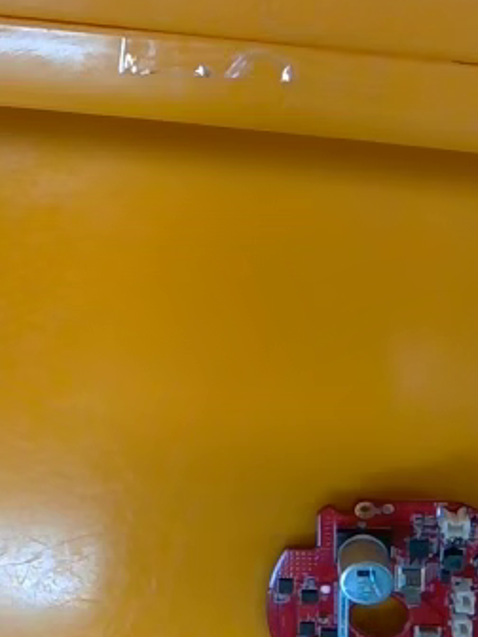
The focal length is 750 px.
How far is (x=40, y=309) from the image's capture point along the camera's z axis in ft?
0.704

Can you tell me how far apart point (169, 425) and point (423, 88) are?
0.416ft

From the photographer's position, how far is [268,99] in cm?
14.3

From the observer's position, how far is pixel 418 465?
24.3cm

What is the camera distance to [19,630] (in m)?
0.249

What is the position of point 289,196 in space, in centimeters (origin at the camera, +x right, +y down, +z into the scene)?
(1.3, -3.3, 21.2)

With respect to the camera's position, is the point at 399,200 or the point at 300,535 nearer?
the point at 399,200

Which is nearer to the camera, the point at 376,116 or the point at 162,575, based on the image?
the point at 376,116

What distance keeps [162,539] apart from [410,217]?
0.127 metres

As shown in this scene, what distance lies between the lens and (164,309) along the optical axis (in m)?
0.218

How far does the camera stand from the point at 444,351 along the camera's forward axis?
0.760ft

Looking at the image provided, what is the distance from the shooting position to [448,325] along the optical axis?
9.01 inches

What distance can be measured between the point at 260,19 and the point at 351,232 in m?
0.088

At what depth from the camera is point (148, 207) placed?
8.22 inches

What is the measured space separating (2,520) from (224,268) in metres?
0.110

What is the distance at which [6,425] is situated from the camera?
225 millimetres

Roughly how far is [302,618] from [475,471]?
2.95 inches

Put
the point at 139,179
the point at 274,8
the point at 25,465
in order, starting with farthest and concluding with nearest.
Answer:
the point at 25,465, the point at 139,179, the point at 274,8

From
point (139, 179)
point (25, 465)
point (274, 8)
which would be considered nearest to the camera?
point (274, 8)

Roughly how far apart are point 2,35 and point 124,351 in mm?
107

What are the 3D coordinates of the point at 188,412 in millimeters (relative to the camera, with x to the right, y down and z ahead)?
(-16, 29, 229)

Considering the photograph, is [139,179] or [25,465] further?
[25,465]

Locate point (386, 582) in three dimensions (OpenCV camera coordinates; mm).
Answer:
(46, 83, 236)
